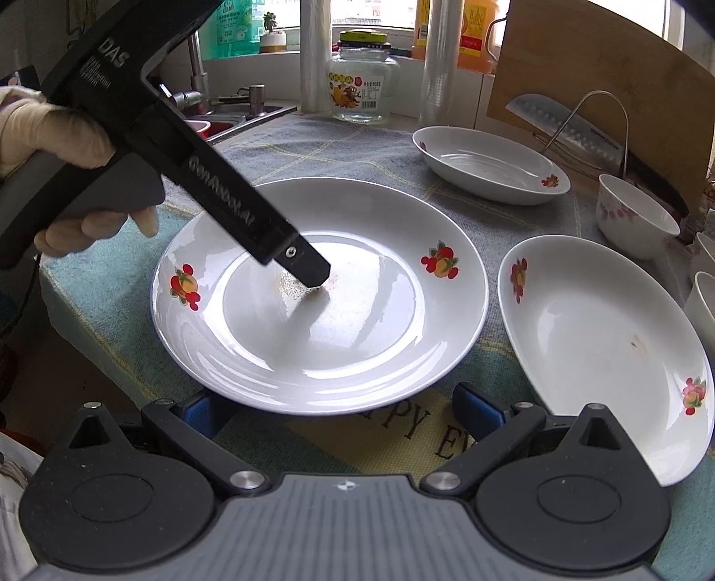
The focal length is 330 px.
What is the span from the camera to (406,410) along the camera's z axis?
146 mm

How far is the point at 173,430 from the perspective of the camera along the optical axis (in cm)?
7.2

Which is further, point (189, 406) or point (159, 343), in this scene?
point (159, 343)

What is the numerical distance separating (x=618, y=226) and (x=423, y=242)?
0.22 metres

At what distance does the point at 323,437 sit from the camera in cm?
13.5

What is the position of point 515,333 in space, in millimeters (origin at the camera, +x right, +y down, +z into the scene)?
(86, 14, 153)

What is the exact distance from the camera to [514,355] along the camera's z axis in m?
0.17

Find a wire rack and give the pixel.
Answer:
(626, 134)

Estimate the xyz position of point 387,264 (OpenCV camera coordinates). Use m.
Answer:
(0.026, -0.026, 0.208)

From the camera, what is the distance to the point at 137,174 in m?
0.13

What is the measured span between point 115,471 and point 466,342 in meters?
0.13

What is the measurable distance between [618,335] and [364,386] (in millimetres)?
181

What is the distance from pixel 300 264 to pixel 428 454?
110 mm

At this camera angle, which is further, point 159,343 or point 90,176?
point 159,343

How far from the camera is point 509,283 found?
171mm

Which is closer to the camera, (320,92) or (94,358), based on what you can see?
(94,358)

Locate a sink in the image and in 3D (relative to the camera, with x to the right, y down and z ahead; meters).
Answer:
[224, 121], at (-0.219, -0.331, 0.498)

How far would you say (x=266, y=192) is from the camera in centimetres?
22.3

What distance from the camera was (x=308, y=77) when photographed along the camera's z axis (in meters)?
0.46
